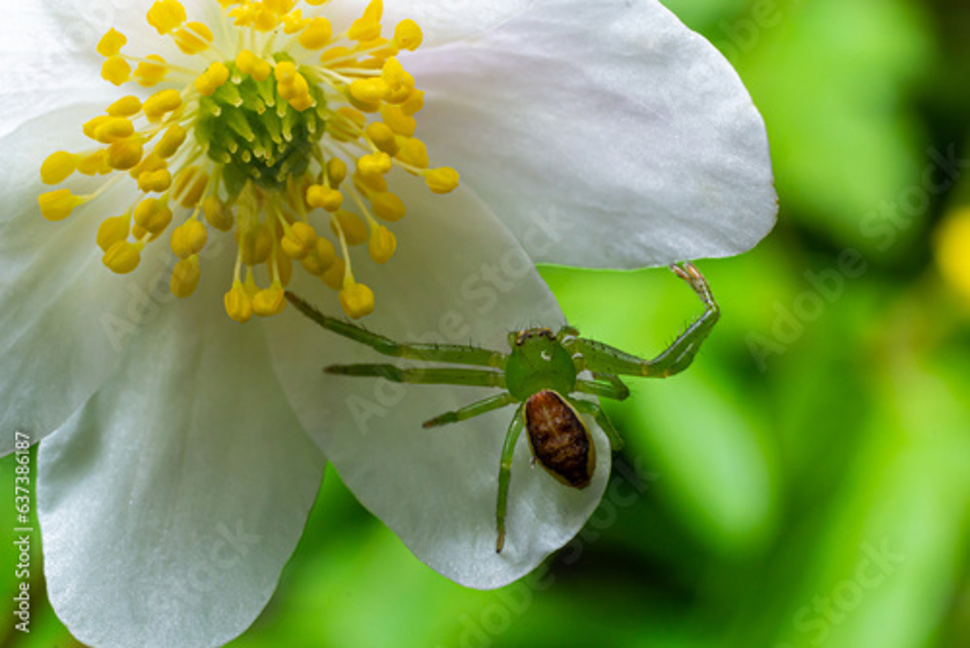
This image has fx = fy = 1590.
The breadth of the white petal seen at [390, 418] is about 1.0 centimeters.
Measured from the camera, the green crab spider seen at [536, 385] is 6.0 centimeters away.
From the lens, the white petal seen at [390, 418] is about 5.8 centimeters away.
